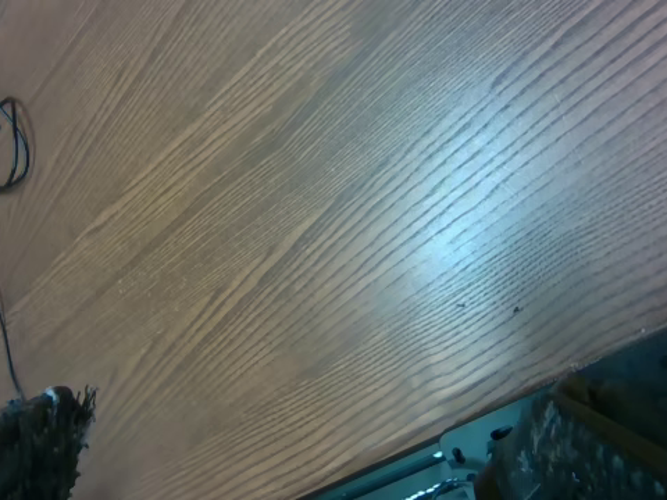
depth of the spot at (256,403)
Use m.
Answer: Approximately 0.424 metres.
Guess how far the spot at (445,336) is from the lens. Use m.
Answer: I'd estimate 0.349 metres.
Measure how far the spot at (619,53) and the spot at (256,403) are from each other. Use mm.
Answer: Straight line: 398 millimetres.
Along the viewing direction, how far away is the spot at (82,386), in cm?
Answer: Approximately 53.2 centimetres.
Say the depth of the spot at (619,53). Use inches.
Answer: It's 11.8 inches away.
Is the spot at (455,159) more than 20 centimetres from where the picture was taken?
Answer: yes
